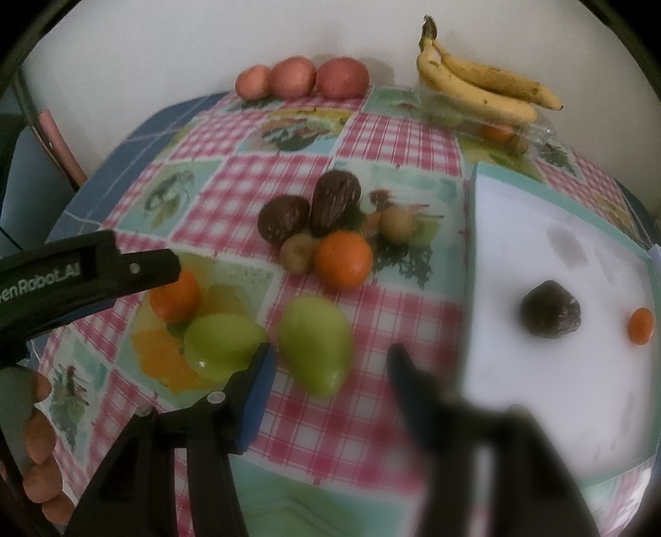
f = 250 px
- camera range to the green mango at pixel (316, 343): 0.113 m.
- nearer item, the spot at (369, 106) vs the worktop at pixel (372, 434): The worktop at pixel (372, 434).
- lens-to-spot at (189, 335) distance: 0.121 m.
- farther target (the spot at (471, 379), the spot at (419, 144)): The spot at (419, 144).
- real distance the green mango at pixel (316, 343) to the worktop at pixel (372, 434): 0.063 m.
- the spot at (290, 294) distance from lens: 0.163 m.
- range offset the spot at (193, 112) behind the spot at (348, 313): 0.207 m.
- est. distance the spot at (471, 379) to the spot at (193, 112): 0.577 m.
